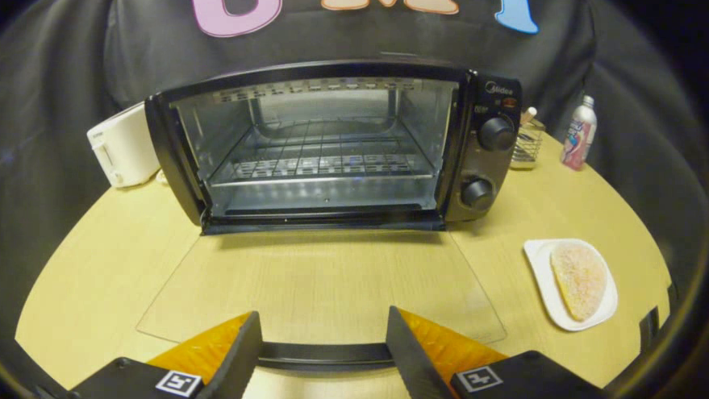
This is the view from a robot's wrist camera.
Q1. Need depth of the dark handle bar located at (323, 355) from the camera. No need to be exact.
A1. roughly 0.15 m

Q2. Please determine how far apart the point at (335, 225) and the white plate located at (545, 280) are. No need to be exact.
A2. roughly 0.26 m

Q3. What is the distance between the camera and the point at (356, 190)? No need to be exact.
A3. roughly 0.31 m

Q4. the depth at the desk located at (114, 268)? No need to be exact.
A4. roughly 0.24 m

Q5. Depth-wise, which is further back, the point at (329, 394) or the white plate located at (545, 280)?
A5. the white plate located at (545, 280)

Q6. Is the gap between the camera and the point at (335, 225) smaller than 0.4 m? (Y/N)
A6. Y

Q7. Out of the point at (162, 284) and the point at (305, 71), which one is the farther away?
A7. the point at (162, 284)

